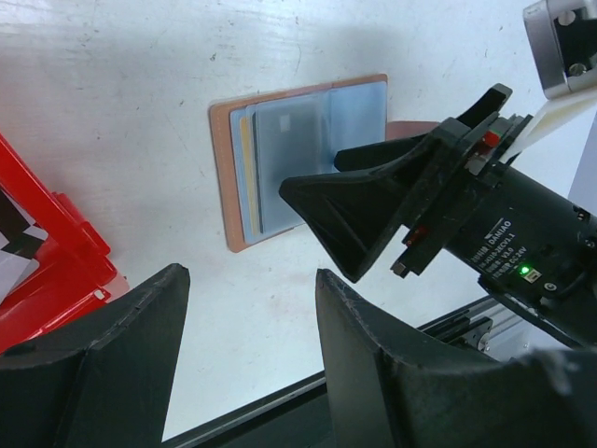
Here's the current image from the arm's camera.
Input: Give the 3D distance separating the surface at x=406, y=222 and the surface at x=55, y=316.
A) 183 millimeters
B) 88 millimeters
Output: A)
Input: farther from camera: the surface at x=406, y=222 than the surface at x=387, y=33?
A) No
B) Yes
Output: A)
Input: Let me know the depth of the surface at x=329, y=287.
A) 119 millimeters
B) 59 millimeters
Output: A)
